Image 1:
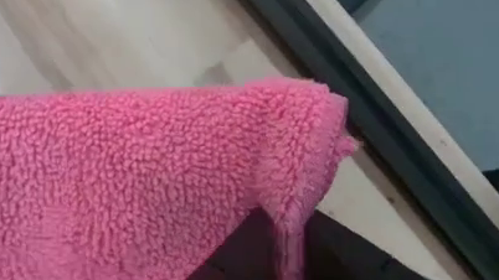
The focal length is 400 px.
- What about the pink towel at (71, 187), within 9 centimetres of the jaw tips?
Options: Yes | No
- Yes
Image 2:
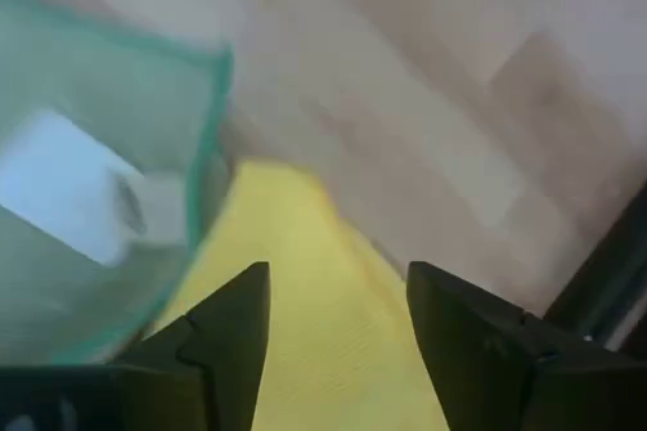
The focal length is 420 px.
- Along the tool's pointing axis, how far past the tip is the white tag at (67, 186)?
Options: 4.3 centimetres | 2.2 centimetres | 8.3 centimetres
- 4.3 centimetres
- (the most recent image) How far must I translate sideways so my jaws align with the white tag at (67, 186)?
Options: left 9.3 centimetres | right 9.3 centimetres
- left 9.3 centimetres
